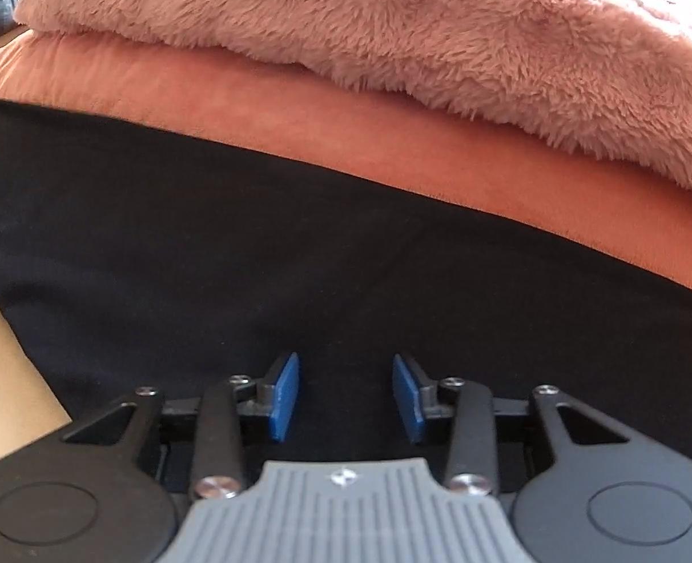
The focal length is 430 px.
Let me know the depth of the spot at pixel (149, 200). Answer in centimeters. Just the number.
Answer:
20
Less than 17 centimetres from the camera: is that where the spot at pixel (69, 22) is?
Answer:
no
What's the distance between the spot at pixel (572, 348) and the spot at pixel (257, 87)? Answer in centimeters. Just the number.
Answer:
25
